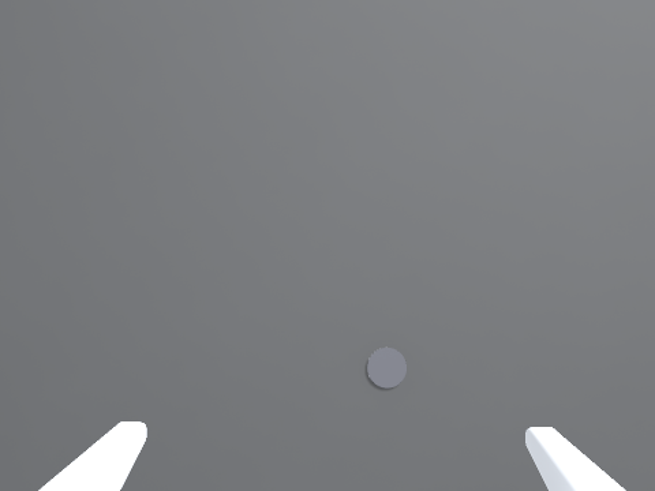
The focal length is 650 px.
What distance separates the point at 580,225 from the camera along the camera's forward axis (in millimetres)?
367

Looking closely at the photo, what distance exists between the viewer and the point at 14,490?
31.9cm

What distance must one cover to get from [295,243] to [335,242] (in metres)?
0.021

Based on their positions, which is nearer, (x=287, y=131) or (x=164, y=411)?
(x=164, y=411)

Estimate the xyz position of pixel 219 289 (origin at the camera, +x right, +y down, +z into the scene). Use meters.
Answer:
(-0.057, 0.023, 0.341)

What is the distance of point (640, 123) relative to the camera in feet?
1.240

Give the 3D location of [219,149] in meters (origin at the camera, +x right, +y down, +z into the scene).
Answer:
(-0.058, -0.051, 0.350)

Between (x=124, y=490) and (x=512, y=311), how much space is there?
0.221 meters

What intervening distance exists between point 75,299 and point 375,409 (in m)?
0.165

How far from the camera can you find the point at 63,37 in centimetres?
34.7

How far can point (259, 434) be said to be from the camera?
13.17 inches

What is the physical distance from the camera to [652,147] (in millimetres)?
377

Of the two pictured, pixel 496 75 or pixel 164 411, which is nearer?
pixel 164 411

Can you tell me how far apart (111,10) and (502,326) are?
0.272 m

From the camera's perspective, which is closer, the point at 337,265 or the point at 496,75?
the point at 337,265

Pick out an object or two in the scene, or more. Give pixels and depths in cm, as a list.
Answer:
- coin [386, 367]: 34.4 cm

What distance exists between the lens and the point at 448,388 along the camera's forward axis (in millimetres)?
348

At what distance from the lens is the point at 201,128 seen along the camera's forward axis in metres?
0.350
